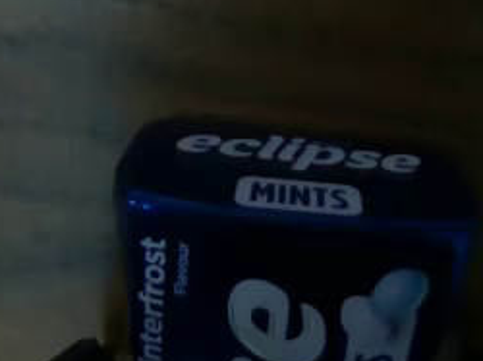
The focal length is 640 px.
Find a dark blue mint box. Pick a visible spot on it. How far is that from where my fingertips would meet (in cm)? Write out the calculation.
Where the fingertips would meet: at (296, 347), depth ≈ 9.9 cm
Dark blue mint box: at (300, 230), depth ≈ 6.5 cm
Forward = object depth − fingertip depth = 6.5 − 9.9 = -3.4 cm
Right of the fingertips ≈ 0.0 cm
Down from the fingertips ≈ -2.3 cm
Total distance = √(forward² + right² + down²) = √((-3.4)² + 0.0² + (-2.3)²) = 4.1 cm
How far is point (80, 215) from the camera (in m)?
0.09
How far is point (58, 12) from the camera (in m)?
0.08
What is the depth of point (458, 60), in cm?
7.9
